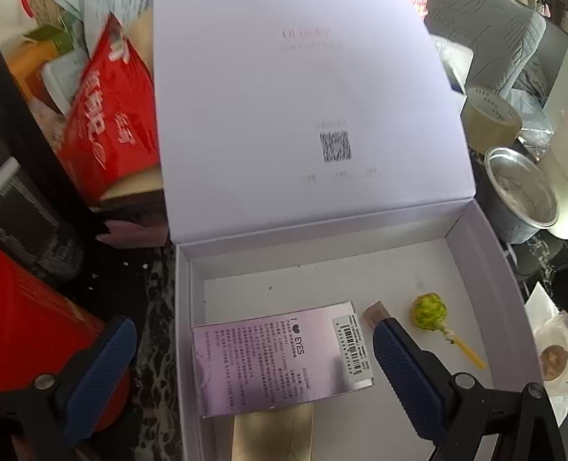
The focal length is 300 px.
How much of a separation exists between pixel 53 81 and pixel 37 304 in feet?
0.903

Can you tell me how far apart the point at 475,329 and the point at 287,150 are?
0.658 ft

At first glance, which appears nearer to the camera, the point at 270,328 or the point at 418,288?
the point at 270,328

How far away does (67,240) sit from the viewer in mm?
182

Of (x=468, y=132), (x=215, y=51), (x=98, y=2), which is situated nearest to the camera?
(x=215, y=51)

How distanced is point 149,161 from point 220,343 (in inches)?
4.84

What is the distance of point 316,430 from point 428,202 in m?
0.171

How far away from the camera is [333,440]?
0.516 feet

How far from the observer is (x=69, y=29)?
0.246m

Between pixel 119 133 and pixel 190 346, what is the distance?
14.9 centimetres

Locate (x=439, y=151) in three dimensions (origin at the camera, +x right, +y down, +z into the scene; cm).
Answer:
(11.4, -5.6, 18.9)

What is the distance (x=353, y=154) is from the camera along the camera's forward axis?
7.19 inches

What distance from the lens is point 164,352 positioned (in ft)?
0.638

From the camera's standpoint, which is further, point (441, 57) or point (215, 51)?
point (441, 57)

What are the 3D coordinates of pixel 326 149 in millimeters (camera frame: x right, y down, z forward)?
(27, -50, 181)

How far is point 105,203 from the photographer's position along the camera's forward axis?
19.4 centimetres

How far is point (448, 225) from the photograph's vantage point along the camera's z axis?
21.9 cm

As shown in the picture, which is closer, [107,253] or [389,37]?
[389,37]

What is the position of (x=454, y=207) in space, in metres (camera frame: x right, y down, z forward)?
(0.130, -0.018, 0.199)

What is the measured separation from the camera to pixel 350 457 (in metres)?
0.150

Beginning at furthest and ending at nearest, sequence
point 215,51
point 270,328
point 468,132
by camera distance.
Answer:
1. point 468,132
2. point 215,51
3. point 270,328

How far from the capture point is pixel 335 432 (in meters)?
0.160

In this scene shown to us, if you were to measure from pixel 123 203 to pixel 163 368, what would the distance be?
12.6 cm
